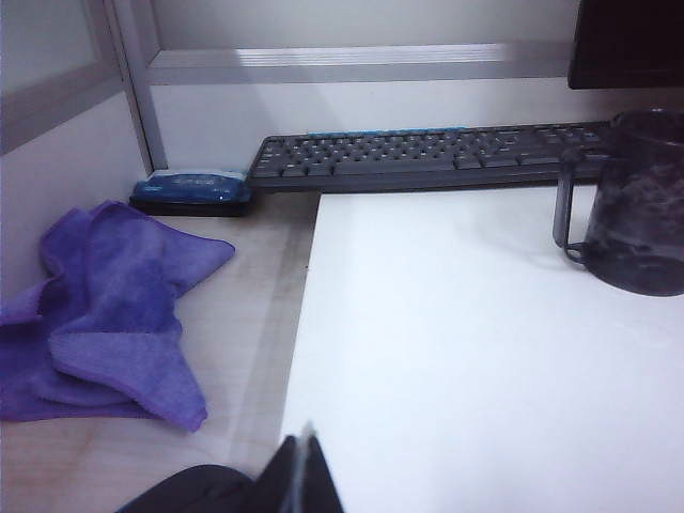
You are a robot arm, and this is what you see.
- point (x=289, y=235) depth (from camera): 50.7 cm
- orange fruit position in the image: Orange fruit not visible
- distance point (x=483, y=124) to the black keyboard at (x=428, y=155): 12.7 cm
- crumpled purple cloth pixel: (x=103, y=311)
- distance camera to the white table at (x=448, y=352): 27.0 cm
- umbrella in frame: 0
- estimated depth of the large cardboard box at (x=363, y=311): Not in frame
- the small blue-topped box distance from viewpoint: 54.4 cm
